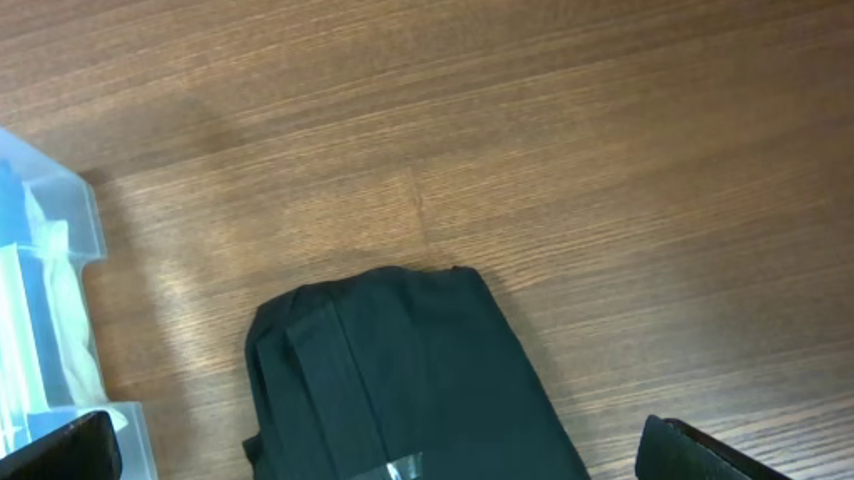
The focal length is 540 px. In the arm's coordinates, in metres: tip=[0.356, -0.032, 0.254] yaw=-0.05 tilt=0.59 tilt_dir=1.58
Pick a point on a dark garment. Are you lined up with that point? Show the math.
Dark garment: at (390, 370)
Going straight down, the gripper lands at: (406, 364)
Gap right in the picture ≈ -0.009 m
Gap up in the picture ≈ -0.003 m
Picture right, in the arm's axes = (cos(yaw), sin(yaw)) = (cos(-0.05), sin(-0.05)) = (0.999, -0.050)
Picture up, in the arm's axes = (-sin(yaw), cos(yaw)) = (0.050, 0.999)
Move = gap right * picture right + gap up * picture up = -0.009 * (0.999, -0.050) + (-0.003) * (0.050, 0.999) = (-0.009, -0.003) m
New position = tip + move = (0.356, -0.032) + (-0.009, -0.003) = (0.347, -0.035) m
Distance to move = sqrt((-0.009)^2 + (-0.003)^2) = 0.009 m
Lined up (within 0.02 m)? 0.009 < 0.02, so yes
